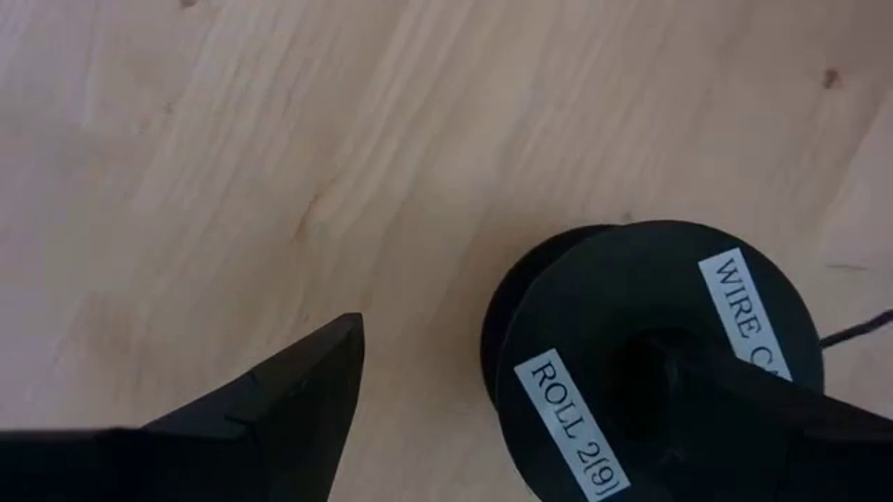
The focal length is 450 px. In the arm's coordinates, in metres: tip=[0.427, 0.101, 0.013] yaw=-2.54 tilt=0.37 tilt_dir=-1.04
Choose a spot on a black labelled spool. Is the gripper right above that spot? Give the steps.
Black labelled spool: pixel (586, 314)
Where the gripper would land: (491, 333)
Offset right in the picture ~ 0.017 m
Offset up in the picture ~ 0.007 m
Picture right, in the arm's axes = (cos(yaw), sin(yaw)) = (cos(-2.54), sin(-2.54)) = (-0.824, -0.566)
Picture up, in the arm's axes = (-sin(yaw), cos(yaw)) = (0.566, -0.824)
Move = offset right * picture right + offset up * picture up = 0.017 * (-0.824, -0.566) + 0.007 * (0.566, -0.824) = (-0.010, -0.015) m
Target = tip + move = (0.427, 0.101) + (-0.010, -0.015) = (0.417, 0.086) m
Distance to move = sqrt((-0.010)**2 + (-0.015)**2) = 0.018 m
Lined up (within 0.02 m)? 0.018 < 0.02, so yes
